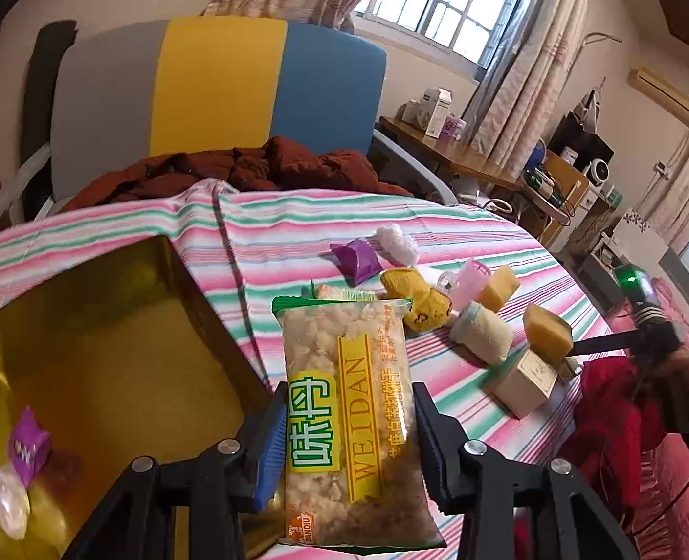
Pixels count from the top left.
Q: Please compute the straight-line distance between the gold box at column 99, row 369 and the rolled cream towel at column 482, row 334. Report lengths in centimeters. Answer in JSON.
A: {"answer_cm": 38.5}
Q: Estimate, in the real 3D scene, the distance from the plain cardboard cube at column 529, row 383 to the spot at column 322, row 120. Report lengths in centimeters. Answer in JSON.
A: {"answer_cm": 92.7}
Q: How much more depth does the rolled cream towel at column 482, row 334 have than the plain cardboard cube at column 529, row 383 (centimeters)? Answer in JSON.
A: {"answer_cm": 4.6}
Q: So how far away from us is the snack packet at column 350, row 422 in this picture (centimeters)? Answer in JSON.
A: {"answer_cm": 9.2}
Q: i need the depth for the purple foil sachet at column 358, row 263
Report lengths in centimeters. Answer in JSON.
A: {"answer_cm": 35.8}
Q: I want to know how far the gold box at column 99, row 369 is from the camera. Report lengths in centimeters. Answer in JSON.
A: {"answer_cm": 18.9}
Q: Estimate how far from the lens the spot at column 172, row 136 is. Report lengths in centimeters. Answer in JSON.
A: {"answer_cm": 71.0}
